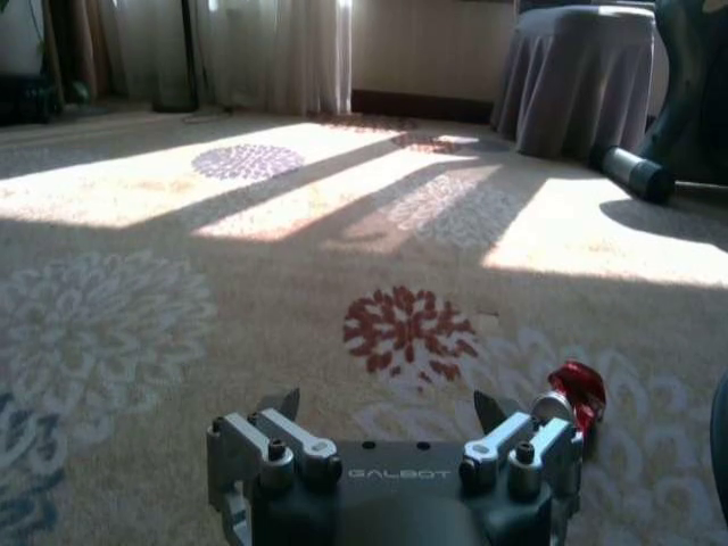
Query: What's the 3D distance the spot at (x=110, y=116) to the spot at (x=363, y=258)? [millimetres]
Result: 1481 millimetres.
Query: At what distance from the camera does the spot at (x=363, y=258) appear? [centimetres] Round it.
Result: 74 centimetres.
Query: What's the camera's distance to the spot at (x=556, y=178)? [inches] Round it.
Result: 51 inches.
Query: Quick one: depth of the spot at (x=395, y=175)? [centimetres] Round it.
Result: 119 centimetres.
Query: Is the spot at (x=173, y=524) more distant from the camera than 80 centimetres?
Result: No.
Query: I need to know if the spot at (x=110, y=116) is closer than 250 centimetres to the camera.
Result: Yes.
